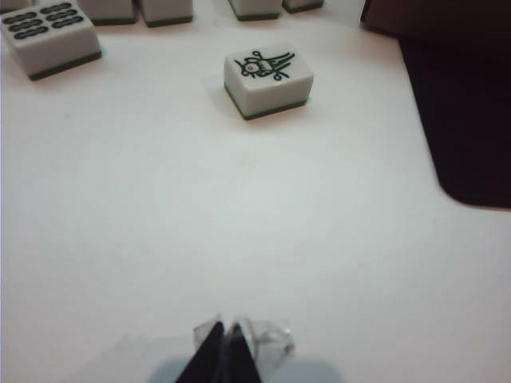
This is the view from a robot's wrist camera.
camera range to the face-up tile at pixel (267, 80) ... 19.8 cm.
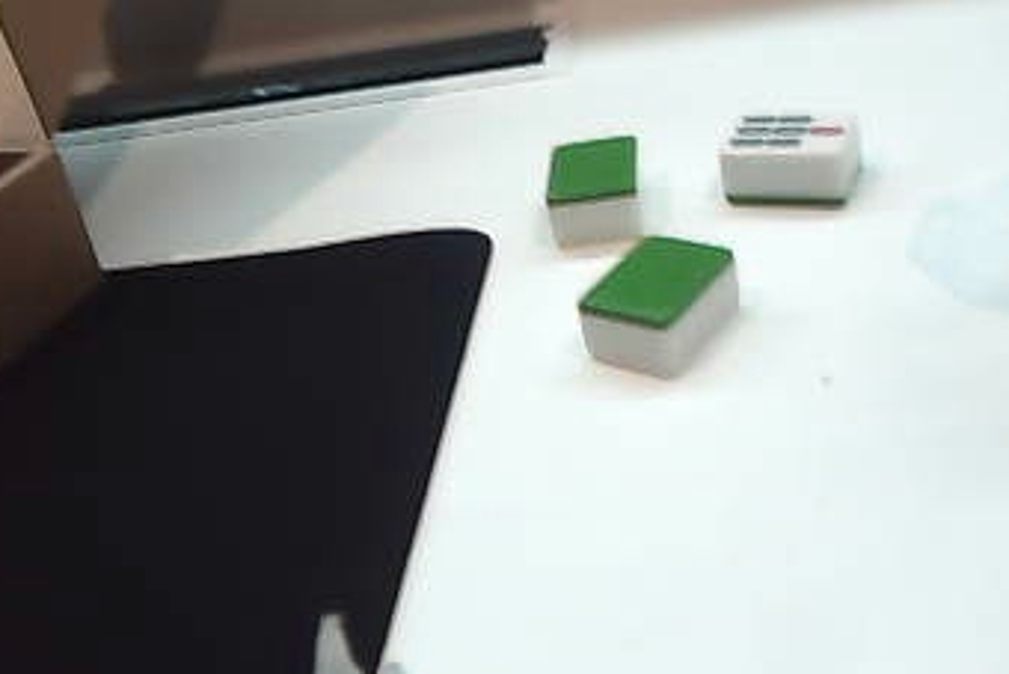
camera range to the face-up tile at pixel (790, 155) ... 47.0 cm.
